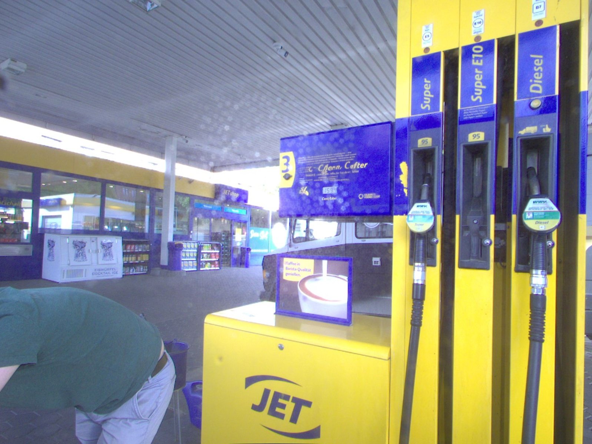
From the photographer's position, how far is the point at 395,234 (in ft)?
4.60

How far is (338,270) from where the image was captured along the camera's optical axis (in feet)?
18.7

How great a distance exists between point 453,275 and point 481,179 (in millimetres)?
3926

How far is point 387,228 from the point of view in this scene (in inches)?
55.5

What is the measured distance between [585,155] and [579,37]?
382 millimetres

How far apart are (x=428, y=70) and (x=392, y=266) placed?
432cm

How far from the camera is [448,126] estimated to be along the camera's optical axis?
1.14 meters

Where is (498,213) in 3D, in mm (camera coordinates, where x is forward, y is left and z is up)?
(1183, -646, 25)

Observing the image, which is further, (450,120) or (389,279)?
(389,279)

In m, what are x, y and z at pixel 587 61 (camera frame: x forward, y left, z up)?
(1.34, -1.02, 0.54)

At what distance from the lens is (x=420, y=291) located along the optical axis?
5087 mm

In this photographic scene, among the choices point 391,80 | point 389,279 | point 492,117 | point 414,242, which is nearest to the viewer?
point 492,117

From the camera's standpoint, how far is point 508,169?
1071 mm

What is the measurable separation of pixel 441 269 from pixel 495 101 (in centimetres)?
397

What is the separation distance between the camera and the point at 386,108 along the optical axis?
3.97ft

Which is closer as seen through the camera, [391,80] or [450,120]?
[391,80]

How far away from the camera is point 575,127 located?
1.24 metres

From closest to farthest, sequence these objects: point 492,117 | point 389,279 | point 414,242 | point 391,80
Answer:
point 492,117 → point 391,80 → point 414,242 → point 389,279

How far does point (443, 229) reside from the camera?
4.18 ft

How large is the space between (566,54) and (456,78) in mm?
371

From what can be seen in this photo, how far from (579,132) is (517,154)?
284 mm

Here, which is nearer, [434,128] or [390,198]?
[390,198]

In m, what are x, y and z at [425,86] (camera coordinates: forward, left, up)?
(1.20, -0.42, 0.42)
